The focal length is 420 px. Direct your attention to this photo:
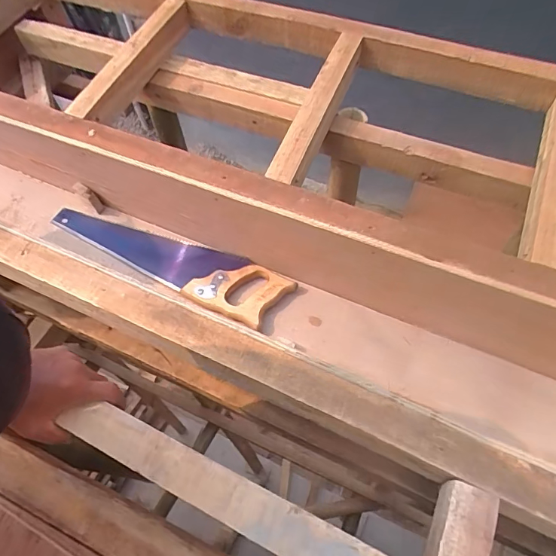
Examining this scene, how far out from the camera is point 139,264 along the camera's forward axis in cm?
84.3

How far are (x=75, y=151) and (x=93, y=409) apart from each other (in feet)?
1.719

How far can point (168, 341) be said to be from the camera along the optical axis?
22.41 inches

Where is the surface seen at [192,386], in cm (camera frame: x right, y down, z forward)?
(-15.1, 19.3, 74.6)

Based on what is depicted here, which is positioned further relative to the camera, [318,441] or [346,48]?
[346,48]

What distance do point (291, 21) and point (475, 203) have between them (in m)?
0.544

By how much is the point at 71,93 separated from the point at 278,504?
4.308 ft

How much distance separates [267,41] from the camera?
3.145 ft

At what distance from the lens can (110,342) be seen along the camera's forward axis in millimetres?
789

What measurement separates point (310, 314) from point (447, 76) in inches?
22.79

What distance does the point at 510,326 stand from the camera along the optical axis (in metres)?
0.649

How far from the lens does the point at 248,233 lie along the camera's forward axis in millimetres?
763

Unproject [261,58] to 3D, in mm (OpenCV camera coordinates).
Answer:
(-40, -517, 992)

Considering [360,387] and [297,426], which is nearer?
[360,387]

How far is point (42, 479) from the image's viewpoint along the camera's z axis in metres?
0.482

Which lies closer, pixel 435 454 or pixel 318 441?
pixel 435 454

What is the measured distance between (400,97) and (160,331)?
1.012 metres

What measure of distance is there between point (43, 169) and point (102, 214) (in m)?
0.162

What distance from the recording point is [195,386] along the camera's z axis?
74.4 centimetres

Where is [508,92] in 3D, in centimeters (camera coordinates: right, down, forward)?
(47.7, -38.3, 87.0)

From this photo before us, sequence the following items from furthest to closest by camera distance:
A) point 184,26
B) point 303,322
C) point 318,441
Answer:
point 184,26 > point 303,322 > point 318,441

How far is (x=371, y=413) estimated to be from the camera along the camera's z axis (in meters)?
0.505

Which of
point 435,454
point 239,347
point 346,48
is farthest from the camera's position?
point 346,48
